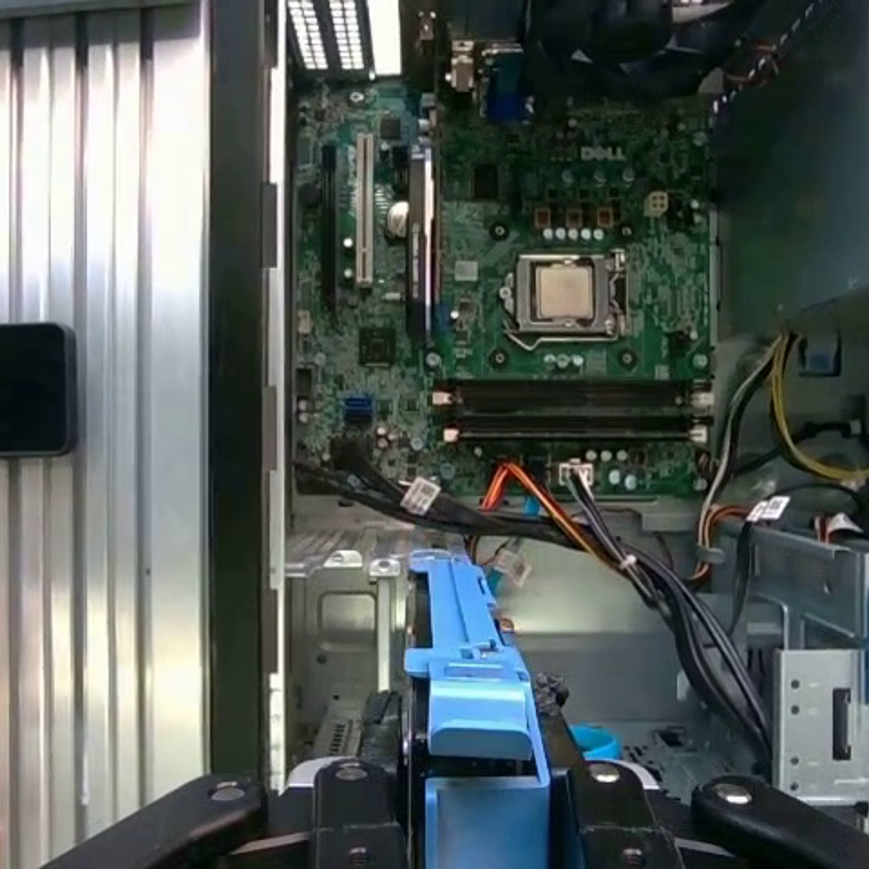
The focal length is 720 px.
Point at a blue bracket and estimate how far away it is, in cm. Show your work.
Position in the image: (482, 706)
Endpoints: (428, 716), (534, 704)
Span in pixels = sqrt((534 - 428)^2 + (716 - 704)^2) = 107 px
True span: about 1.9 cm
Distance from the camera = focal length * true span / span in pixels = 720 * 1.9 / 107 = 12.8 cm
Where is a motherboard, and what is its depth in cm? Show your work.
Position in the image: (506, 279)
Endpoints: (296, 289), (712, 289)
Span in pixels = 712 - 296 = 416 px
True span: about 24.5 cm
Distance from the camera = focal length * true span / span in pixels = 720 * 24.5 / 416 = 42.4 cm
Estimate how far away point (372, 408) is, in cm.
41.1
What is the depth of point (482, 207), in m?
0.420
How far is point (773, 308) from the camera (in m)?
0.362
